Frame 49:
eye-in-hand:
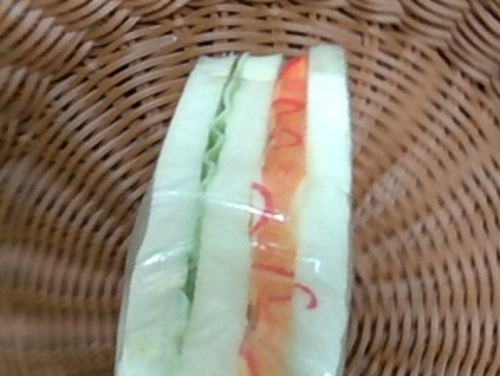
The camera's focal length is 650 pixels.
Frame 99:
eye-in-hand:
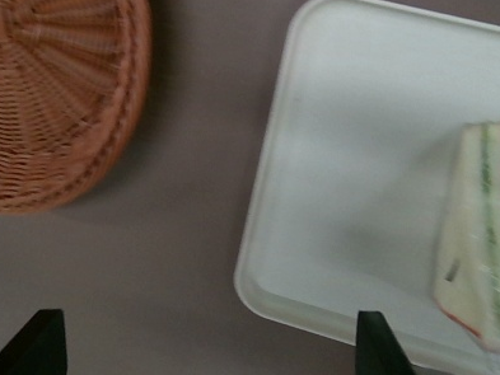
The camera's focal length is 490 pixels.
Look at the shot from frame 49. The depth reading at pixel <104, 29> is 230 millimeters.
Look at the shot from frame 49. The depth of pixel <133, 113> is 239 millimeters.
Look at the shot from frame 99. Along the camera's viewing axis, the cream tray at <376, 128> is 356 millimeters out.
